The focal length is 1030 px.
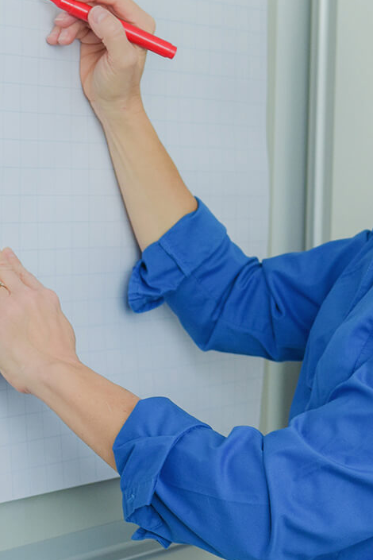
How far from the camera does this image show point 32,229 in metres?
0.95

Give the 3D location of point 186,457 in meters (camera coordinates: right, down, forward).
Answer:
(0.00, 0.14, 0.81)

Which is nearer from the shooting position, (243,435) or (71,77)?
(243,435)

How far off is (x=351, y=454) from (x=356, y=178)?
0.54 metres

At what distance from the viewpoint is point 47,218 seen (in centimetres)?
96

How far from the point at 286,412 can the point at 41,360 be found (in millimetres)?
471

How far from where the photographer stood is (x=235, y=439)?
2.67 feet

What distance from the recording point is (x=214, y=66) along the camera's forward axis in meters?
1.09

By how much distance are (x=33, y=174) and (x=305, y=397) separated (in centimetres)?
34

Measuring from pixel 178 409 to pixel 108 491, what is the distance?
24 centimetres

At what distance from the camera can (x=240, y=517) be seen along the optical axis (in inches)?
31.3

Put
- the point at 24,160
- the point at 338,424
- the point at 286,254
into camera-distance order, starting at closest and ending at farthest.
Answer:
the point at 338,424, the point at 24,160, the point at 286,254

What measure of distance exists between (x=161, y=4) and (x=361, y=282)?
0.34 meters

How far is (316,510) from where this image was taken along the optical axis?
79 cm

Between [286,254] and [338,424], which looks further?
[286,254]

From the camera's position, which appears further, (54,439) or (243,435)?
(54,439)

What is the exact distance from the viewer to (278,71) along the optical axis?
119 cm

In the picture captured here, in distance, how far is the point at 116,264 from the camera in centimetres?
103

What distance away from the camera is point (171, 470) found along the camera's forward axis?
817mm

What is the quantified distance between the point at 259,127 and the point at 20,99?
31 cm

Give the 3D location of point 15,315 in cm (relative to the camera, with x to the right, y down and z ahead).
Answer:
(-14, 3, 88)

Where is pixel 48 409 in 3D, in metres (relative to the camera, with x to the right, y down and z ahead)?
(-0.13, 0.12, 0.98)

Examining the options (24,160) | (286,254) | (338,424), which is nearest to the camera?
(338,424)
